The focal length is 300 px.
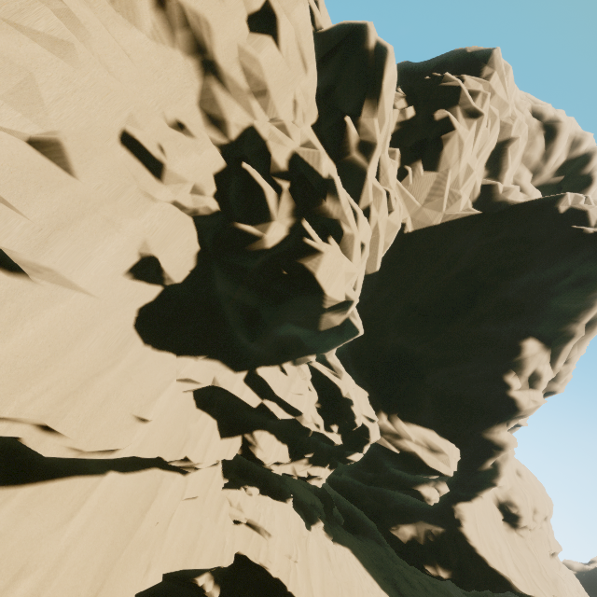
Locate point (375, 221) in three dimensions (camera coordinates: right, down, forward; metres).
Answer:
(3.78, -3.78, 14.68)

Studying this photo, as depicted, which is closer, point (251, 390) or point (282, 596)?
point (251, 390)

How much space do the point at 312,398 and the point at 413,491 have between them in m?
14.9

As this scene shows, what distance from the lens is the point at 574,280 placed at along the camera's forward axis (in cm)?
2078

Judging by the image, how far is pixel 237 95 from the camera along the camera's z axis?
8383mm

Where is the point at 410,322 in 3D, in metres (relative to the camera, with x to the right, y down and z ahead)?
(8.51, 1.80, 22.59)

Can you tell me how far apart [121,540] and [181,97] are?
11636mm

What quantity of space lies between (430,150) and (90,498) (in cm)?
2117

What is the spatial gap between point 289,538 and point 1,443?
14.0 meters

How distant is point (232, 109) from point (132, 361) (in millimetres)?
7614

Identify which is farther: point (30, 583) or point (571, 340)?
point (571, 340)

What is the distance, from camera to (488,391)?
23.7m

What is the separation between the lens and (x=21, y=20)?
4.66m

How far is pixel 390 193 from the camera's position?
1491 cm

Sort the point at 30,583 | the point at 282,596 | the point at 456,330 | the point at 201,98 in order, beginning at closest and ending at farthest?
the point at 30,583, the point at 201,98, the point at 282,596, the point at 456,330

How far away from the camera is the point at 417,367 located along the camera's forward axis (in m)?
23.8

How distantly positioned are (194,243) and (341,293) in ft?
16.3

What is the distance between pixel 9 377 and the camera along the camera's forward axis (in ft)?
18.9

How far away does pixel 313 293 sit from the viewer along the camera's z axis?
939 centimetres

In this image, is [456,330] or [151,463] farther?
[456,330]

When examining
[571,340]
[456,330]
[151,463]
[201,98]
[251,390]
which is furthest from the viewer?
[571,340]

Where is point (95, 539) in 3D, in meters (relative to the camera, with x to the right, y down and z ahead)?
(-5.02, 5.96, 7.38)

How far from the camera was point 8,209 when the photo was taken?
16.8ft
